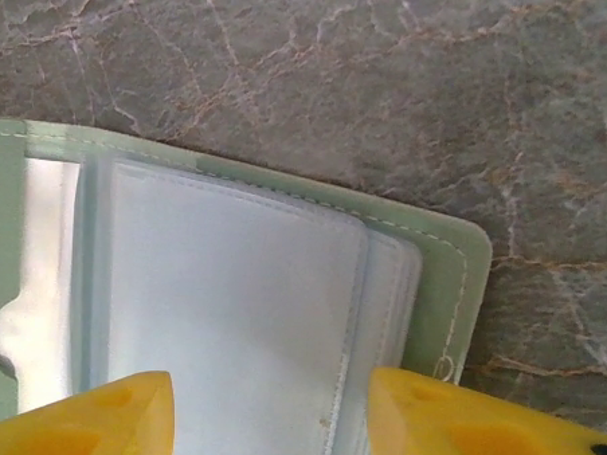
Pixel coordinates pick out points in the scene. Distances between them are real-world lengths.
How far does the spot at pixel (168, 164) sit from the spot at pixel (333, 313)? About 4.7 cm
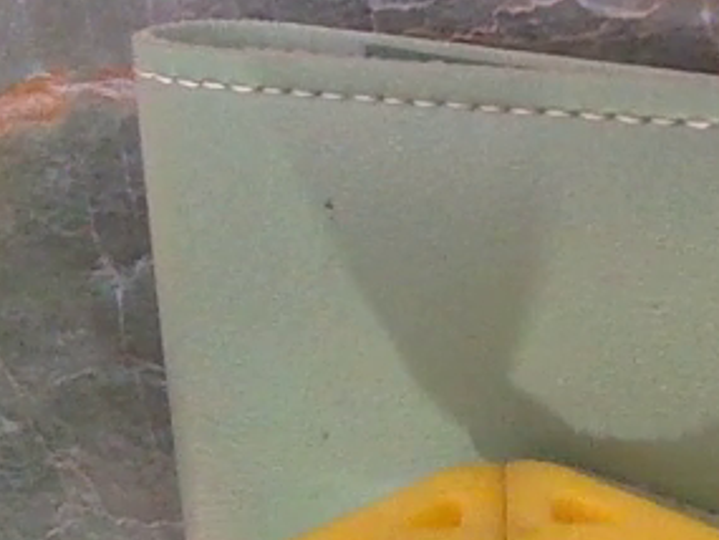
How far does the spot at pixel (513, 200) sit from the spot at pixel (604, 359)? About 1.7 cm
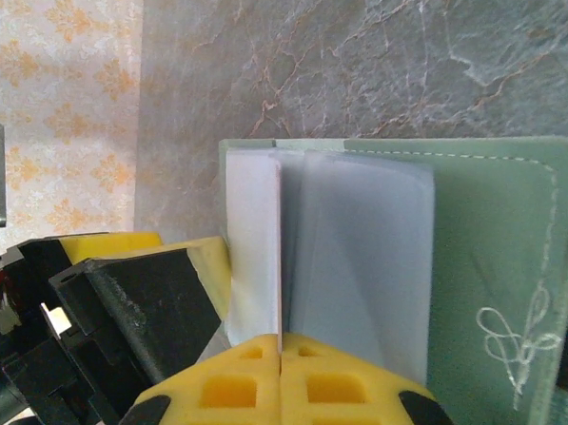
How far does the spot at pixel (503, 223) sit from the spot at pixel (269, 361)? About 5.2 cm
